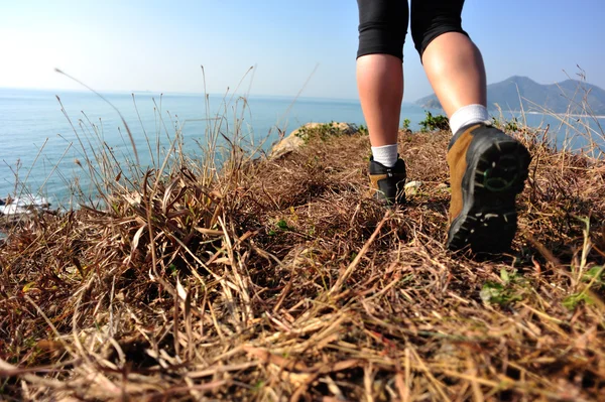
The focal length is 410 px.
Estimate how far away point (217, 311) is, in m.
0.760
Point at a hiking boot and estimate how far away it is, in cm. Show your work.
Position in the image: (484, 187)
Endpoints: (480, 252), (488, 124)
Size in the image = √((488 − 480)² + (252 − 124)²) = 128 px
Actual size ≈ 23.3 cm
Distance = focal length × actual size / size in the image = 410 × 23.3 / 128 = 74.6 cm
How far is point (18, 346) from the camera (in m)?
0.801
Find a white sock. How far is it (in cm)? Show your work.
Position in the image: (468, 117)
Endpoints: (450, 124), (486, 110)
Size in the image = √((486 − 450)² + (124 − 110)²) = 39 px
Actual size ≈ 7.7 cm
Distance = focal length × actual size / size in the image = 410 × 7.7 / 39 = 80.9 cm
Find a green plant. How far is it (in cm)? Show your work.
Position in the image: (504, 289)
Endpoints: (481, 296), (526, 282)
Size in the image = √((526 − 481)² + (296 − 282)²) = 47 px
Actual size ≈ 8.1 cm
Distance = focal length × actual size / size in the image = 410 × 8.1 / 47 = 70.7 cm
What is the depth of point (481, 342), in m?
0.582
